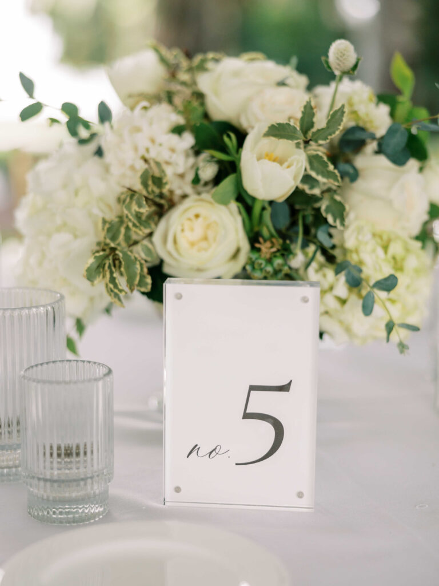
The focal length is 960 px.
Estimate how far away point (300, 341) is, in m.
0.758
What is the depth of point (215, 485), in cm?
76.4
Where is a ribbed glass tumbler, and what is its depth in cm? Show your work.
Pixel: (68, 440)
Edges: (67, 523), (68, 360)
Size in the image = sqrt((68 - 67)**2 + (523 - 360)**2) = 163 px
True size ~ 12.2 cm
Distance = focal length * true size / size in the image = 960 * 12.2 / 163 = 71.9 cm
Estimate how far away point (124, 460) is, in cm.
84.7
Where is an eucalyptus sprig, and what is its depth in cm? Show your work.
Pixel: (67, 110)
Edges: (22, 86), (111, 122)
Size in the image = sqrt((111 - 22)**2 + (122 - 86)**2) = 96 px
True size ~ 8.8 cm
Distance = focal length * true size / size in the image = 960 * 8.8 / 96 = 88.0 cm
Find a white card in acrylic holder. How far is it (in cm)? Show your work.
Pixel: (241, 392)
Edges: (241, 282), (241, 507)
Size in the image = 507 - 282 = 225 px
True size ~ 17.9 cm
Distance = focal length * true size / size in the image = 960 * 17.9 / 225 = 76.4 cm
